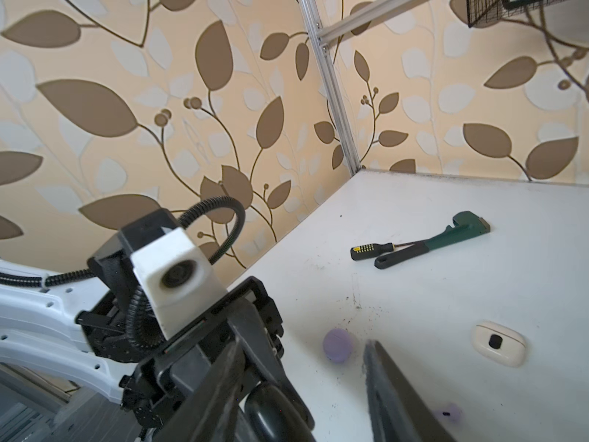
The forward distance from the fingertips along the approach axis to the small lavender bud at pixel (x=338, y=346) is 20.7 cm.
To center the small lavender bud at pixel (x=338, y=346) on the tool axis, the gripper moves 6.1 cm right and 27.3 cm down.
